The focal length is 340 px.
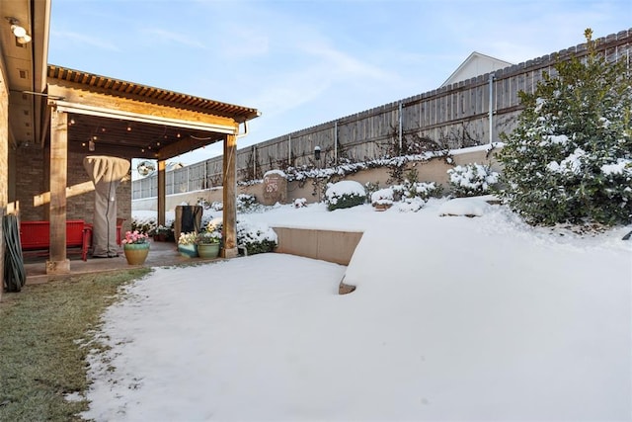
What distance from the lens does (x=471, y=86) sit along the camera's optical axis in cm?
689

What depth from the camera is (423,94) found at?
7.69 m

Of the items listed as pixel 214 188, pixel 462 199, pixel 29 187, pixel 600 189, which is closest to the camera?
pixel 600 189

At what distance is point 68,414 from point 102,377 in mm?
453

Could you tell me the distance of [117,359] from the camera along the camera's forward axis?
264 cm

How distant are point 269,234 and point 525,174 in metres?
5.16

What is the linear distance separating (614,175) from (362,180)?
5.45 metres

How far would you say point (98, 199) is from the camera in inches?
270

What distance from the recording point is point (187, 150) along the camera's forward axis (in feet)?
29.8

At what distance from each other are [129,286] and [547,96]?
19.9ft

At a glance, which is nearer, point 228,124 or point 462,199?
point 462,199

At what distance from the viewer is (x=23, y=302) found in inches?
158

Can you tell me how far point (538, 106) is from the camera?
13.8 feet

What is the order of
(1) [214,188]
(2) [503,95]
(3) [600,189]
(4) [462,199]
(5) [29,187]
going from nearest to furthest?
1. (3) [600,189]
2. (4) [462,199]
3. (2) [503,95]
4. (5) [29,187]
5. (1) [214,188]

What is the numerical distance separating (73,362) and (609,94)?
593 centimetres

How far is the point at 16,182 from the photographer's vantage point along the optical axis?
321 inches

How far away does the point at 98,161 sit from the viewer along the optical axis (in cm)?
688

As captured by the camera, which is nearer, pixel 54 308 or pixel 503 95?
pixel 54 308

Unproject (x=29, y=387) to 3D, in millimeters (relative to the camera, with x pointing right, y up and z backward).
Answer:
(-1836, -1131, -2191)

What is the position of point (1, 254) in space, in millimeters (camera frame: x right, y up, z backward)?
(-3822, -528, -4160)

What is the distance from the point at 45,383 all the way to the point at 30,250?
5.26m

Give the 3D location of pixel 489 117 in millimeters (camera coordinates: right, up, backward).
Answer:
(3310, 1792, -6539)
